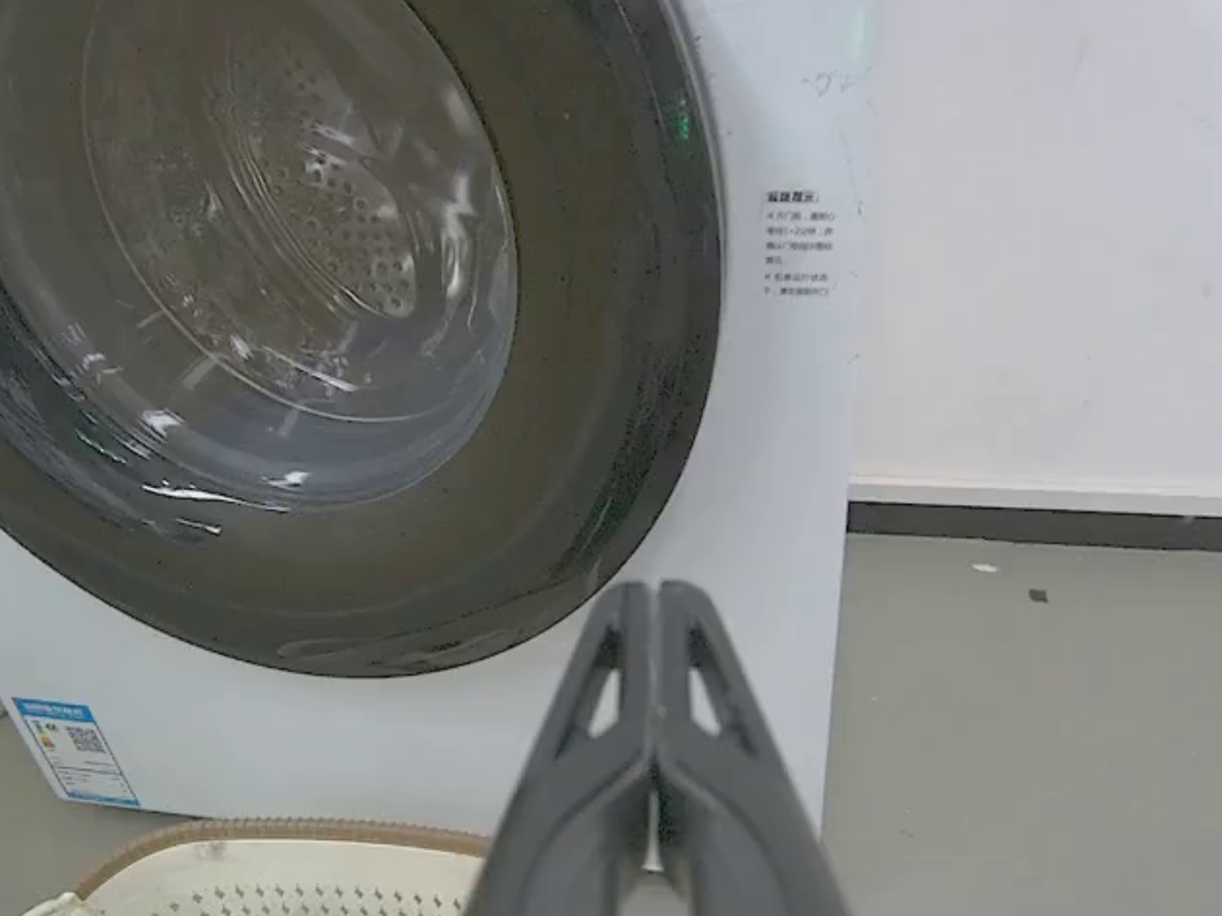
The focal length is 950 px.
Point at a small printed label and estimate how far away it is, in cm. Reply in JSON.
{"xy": [800, 219], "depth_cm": 41.4}
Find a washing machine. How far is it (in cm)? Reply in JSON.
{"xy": [301, 181], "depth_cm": 49.4}
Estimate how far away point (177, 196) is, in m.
0.513
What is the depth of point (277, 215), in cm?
51.0
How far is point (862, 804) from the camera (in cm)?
77.2
